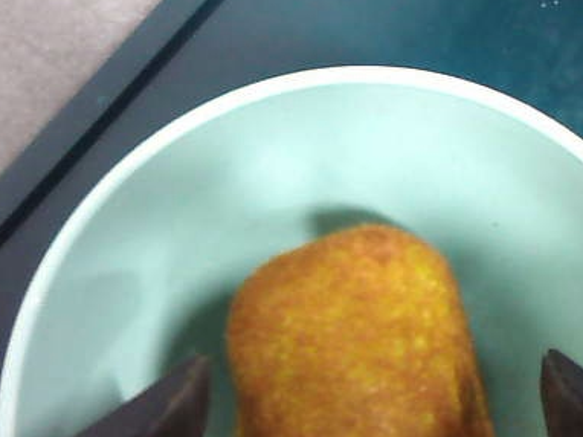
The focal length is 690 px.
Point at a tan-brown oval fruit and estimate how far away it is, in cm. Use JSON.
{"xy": [359, 398], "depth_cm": 12.8}
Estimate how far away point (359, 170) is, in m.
0.16
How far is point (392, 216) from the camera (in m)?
0.17
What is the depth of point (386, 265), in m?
0.14
